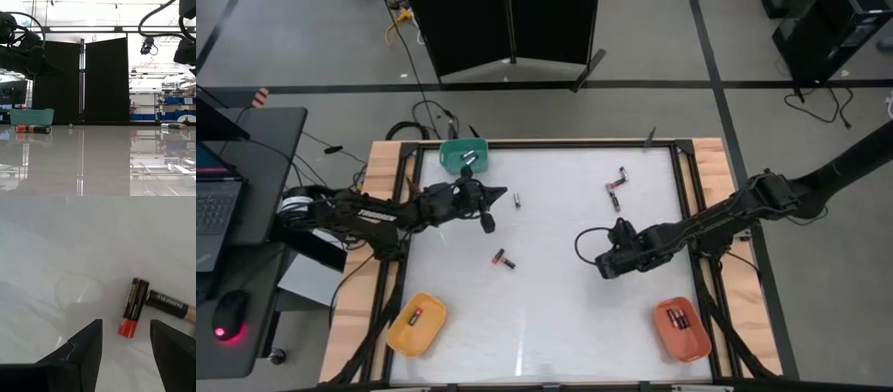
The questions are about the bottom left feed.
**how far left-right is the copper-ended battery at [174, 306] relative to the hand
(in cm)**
4.0 centimetres to the right

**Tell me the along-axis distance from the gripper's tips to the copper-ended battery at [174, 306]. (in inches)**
about 1.3 inches

